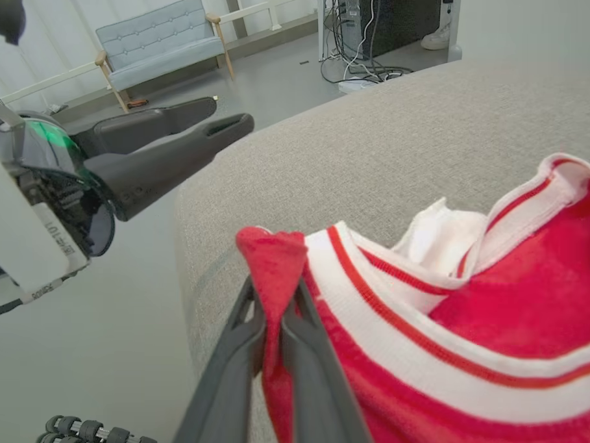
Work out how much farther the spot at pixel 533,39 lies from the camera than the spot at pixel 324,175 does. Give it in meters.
0.332 meters

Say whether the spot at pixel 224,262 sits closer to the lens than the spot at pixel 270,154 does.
yes

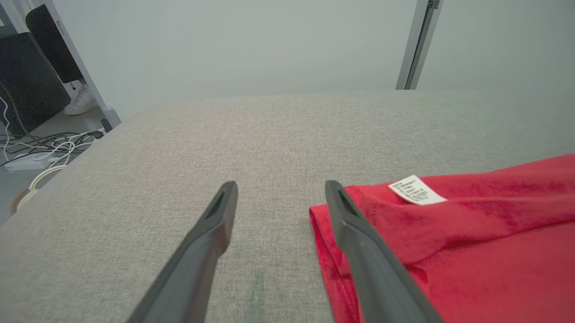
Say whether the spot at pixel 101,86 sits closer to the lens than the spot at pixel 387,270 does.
no

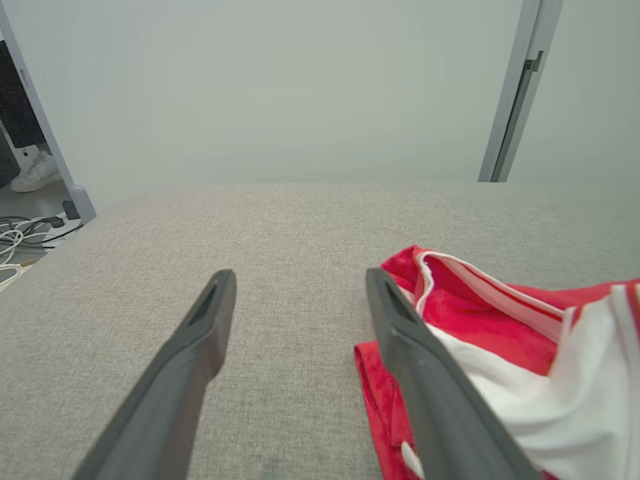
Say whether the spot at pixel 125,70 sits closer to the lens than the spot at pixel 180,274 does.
no

